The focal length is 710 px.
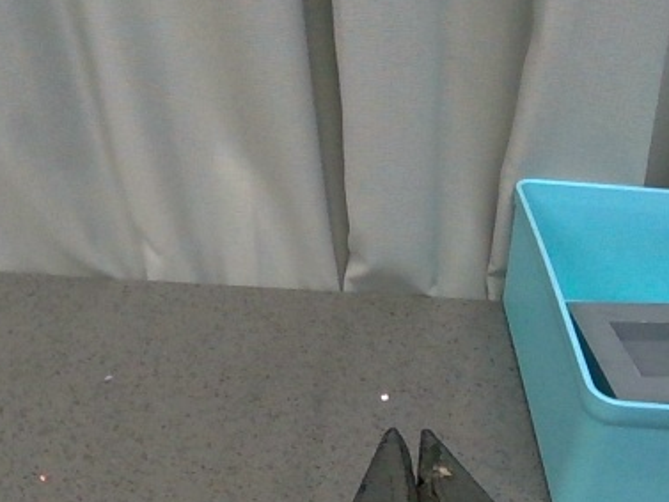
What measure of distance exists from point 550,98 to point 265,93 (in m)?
0.194

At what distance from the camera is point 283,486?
0.402 m

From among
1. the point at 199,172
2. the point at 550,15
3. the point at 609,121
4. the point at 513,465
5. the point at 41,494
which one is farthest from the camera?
the point at 199,172

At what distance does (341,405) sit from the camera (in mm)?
466

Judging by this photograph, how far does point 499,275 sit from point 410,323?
91mm

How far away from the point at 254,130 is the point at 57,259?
20.0cm

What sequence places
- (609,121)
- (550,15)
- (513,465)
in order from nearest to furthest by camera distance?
(513,465), (550,15), (609,121)

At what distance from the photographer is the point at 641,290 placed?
57.4cm

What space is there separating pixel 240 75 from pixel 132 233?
161 millimetres

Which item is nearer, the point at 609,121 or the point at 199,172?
the point at 609,121

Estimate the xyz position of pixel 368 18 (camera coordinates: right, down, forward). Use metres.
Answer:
(0.020, -0.140, 0.446)

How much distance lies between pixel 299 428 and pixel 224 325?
12.5cm

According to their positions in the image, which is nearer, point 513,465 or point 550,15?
point 513,465

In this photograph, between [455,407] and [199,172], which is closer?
[455,407]

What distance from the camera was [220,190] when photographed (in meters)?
0.553

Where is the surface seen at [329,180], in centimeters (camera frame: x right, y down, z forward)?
(-0.4, -5.2, 54.0)

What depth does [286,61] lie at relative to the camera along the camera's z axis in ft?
1.585

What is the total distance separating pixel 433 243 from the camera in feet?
1.851

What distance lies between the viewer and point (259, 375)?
49.0cm

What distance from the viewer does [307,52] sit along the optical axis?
0.497m

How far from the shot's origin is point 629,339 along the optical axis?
41.6cm

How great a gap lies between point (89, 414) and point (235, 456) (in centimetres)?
10.3

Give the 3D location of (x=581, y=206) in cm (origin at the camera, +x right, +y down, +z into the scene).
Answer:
(18.5, -3.3, 53.9)
